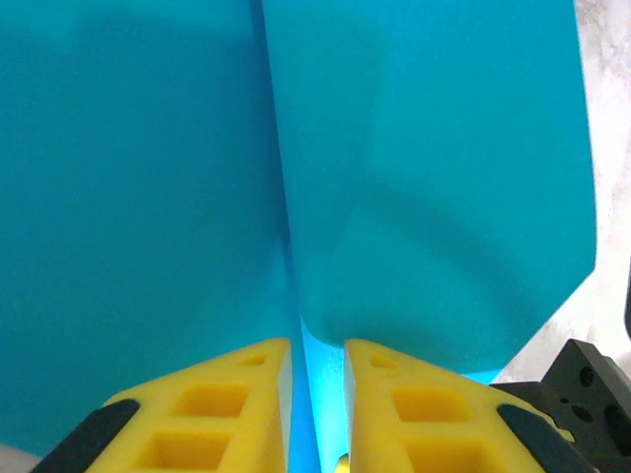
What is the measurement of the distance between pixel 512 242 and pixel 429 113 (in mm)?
33

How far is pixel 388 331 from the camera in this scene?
9.6cm

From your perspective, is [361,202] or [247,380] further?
[361,202]

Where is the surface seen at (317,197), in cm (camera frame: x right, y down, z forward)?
(0.0, -0.9, 9.4)

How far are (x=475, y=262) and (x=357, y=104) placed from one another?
43 mm

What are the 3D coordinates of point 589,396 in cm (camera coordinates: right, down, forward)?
(8.9, 5.2, 13.4)

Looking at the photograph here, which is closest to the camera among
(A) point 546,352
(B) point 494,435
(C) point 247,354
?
(B) point 494,435

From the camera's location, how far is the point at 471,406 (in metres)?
0.063

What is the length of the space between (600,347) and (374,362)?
648 millimetres

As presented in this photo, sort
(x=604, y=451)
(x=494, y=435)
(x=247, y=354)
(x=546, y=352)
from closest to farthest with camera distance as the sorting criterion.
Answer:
1. (x=494, y=435)
2. (x=247, y=354)
3. (x=604, y=451)
4. (x=546, y=352)

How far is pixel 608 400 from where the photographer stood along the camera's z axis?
12.6 centimetres

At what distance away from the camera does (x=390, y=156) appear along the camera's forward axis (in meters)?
0.089

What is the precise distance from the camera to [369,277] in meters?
0.095

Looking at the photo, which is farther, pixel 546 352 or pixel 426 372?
pixel 546 352

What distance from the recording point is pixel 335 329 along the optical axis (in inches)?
3.91

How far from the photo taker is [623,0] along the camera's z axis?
1.178 ft

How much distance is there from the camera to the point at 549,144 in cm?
8.2

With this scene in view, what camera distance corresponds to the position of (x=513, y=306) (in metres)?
0.091

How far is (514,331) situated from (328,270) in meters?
0.044

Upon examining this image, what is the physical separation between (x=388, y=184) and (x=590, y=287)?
0.533 meters

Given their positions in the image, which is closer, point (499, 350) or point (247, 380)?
point (247, 380)

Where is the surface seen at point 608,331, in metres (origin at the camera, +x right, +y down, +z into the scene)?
(0.409, 0.132, 0.572)
